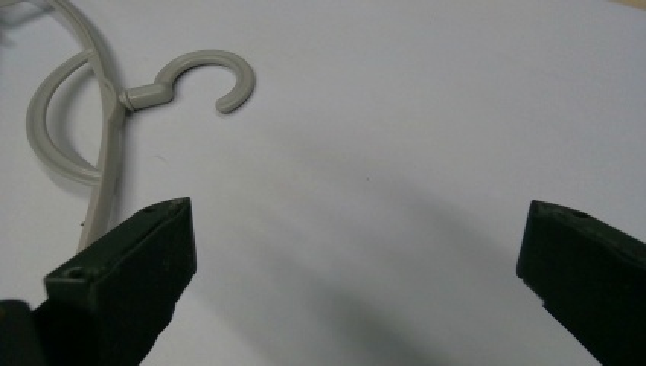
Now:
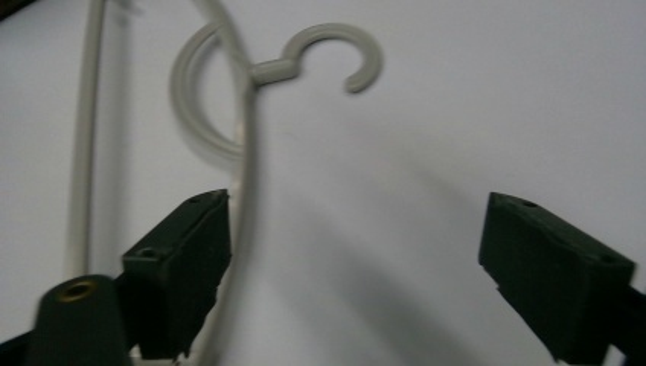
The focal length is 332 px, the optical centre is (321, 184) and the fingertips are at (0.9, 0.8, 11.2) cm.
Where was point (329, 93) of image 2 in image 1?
[203, 116]
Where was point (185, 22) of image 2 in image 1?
[56, 52]
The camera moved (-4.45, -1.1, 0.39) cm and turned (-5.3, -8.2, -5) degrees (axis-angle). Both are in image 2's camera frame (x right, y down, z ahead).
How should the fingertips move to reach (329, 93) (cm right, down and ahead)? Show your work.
Same point in image 1: (203, 116)
Lens distortion: small
With the camera's turn undone = (203, 116) rotated by (5.3, 8.2, 5) degrees = (260, 79)
Disparity in x = 260 - 329 = -69 px
Pixels from centre = 260 - 321 = -61 px
Depth = (focal length * move right - pixels from centre * move ahead) / disparity = (332 * (-4.45) - (-61) * 0.39) / (-69) = (-1477.4 - (-23.79)) / (-69) = -1453.61 / (-69) = 21.1 cm
Right of the camera = (x - centre x) * depth / focal length = (329 - 321) * 21.1 / 332 = 0.5 cm
Down from the camera = (y - centre y) * depth / focal length = (93 - 184) * 21.1 / 332 = -5.8 cm
Offset = (right, down, depth) - fingertips = (0.5, -5.8, 21.1) - (0.9, 0.8, 11.2) = (-0.4, -6.6, 9.9) cm
If I closed now, would that point be between the fingertips? no
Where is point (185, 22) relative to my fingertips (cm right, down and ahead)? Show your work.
Same point in image 1: (56, 52)
Lens distortion: small
With the camera's turn undone = (56, 52) rotated by (5.3, 8.2, 5) degrees = (130, 10)
Disparity in x = 130 - 185 = -55 px
Pixels from centre = 130 - 321 = -191 px
Depth = (focal length * move right - pixels from centre * move ahead) / disparity = (332 * (-4.45) - (-191) * 0.39) / (-55) = (-1477.4 - (-74.49)) / (-55) = -1402.91 / (-55) = 25.5 cm
Right of the camera ~ -10.6 cm
Down from the camera ~ -12.6 cm
Offset = (right, down, depth) - fingertips = (-10.6, -12.6, 25.5) - (0.9, 0.8, 11.2) = (-11.5, -13.4, 14.3) cm
If I closed now, would that point be between the fingertips? no
